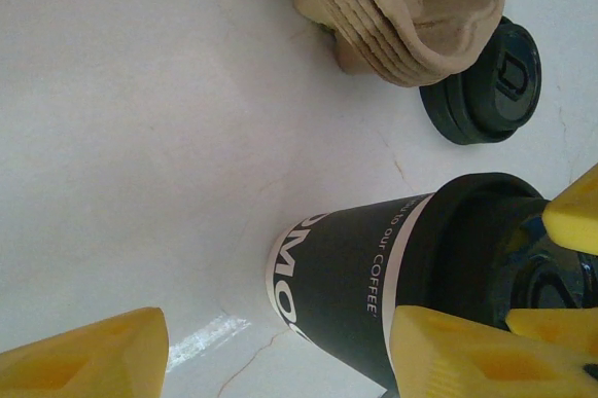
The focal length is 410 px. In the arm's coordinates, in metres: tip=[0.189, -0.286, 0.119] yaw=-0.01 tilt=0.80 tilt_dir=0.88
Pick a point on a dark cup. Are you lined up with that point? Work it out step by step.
Dark cup: at (354, 285)
Going straight down, the gripper lands at: (154, 284)
Error right in the picture ≈ 0.046 m
Error up in the picture ≈ 0.003 m
Picture right, in the arm's axes = (cos(yaw), sin(yaw)) = (cos(-0.01), sin(-0.01)) = (1.000, -0.010)
Picture up, in the arm's axes = (-sin(yaw), cos(yaw)) = (0.010, 1.000)
Move = error right · picture right + error up · picture up = 0.046 · (1.000, -0.010) + 0.003 · (0.010, 1.000) = (0.046, 0.003) m
Goal = tip + move = (0.189, -0.286) + (0.046, 0.003) = (0.235, -0.283) m
Length of the move = √(0.046² + 0.003²) = 0.046 m
Lined up (within 0.02 m)? 0.046 ≥ 0.02, so no
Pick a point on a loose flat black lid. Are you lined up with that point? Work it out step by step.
Loose flat black lid: at (483, 84)
Going straight down, the gripper lands at: (154, 284)
Error right in the picture ≈ 0.192 m
Error up in the picture ≈ 0.114 m
Picture right, in the arm's axes = (cos(yaw), sin(yaw)) = (cos(-0.01), sin(-0.01)) = (1.000, -0.010)
Picture up, in the arm's axes = (-sin(yaw), cos(yaw)) = (0.010, 1.000)
Move = error right · picture right + error up · picture up = 0.192 · (1.000, -0.010) + 0.114 · (0.010, 1.000) = (0.193, 0.112) m
Goal = tip + move = (0.189, -0.286) + (0.193, 0.112) = (0.382, -0.174) m
Length of the move = √(0.193² + 0.112²) = 0.223 m
Lined up (within 0.02 m)? 0.223 ≥ 0.02, so no
